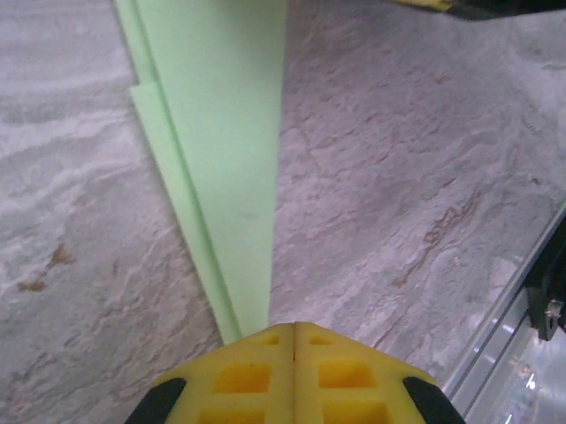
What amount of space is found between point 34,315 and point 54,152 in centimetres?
3.5

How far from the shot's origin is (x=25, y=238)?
7.1 cm

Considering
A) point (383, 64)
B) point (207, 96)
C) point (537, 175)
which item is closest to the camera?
point (207, 96)

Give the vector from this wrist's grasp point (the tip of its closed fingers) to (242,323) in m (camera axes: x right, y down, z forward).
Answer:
(-0.015, -0.001, 0.013)

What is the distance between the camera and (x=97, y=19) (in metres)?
0.072

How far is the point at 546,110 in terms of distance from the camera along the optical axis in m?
0.222

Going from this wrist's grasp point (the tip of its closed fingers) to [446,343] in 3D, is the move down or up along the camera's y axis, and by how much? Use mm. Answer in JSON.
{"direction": "down", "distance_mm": 36}

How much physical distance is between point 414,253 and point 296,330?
0.298 ft

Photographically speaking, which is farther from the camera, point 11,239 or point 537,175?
point 537,175

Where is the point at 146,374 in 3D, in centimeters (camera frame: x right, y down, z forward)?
(-3.7, 4.2, 9.0)

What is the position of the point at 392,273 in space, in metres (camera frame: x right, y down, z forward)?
(0.045, 0.026, 0.148)

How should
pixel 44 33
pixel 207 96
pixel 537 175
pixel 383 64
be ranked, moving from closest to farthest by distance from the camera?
pixel 44 33 → pixel 207 96 → pixel 383 64 → pixel 537 175

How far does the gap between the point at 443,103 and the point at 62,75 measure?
14.2 centimetres

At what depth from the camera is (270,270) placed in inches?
4.29

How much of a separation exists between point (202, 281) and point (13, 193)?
47 millimetres

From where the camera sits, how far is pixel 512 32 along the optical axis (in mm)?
179

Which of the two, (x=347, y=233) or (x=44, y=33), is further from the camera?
(x=347, y=233)

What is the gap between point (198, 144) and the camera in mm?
89

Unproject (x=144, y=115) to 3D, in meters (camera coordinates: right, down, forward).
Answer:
(-0.033, -0.023, 0.080)

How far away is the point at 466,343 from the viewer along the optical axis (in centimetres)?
20.3

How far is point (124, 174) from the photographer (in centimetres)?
8.0

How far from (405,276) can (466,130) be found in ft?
0.253

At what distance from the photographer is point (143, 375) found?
0.295ft

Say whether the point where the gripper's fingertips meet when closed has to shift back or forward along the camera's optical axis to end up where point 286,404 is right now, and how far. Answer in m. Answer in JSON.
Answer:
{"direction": "back", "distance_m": 0.037}

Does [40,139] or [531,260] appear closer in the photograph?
[40,139]

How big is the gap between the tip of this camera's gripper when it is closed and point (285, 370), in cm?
2.8

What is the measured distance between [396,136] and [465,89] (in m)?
0.055
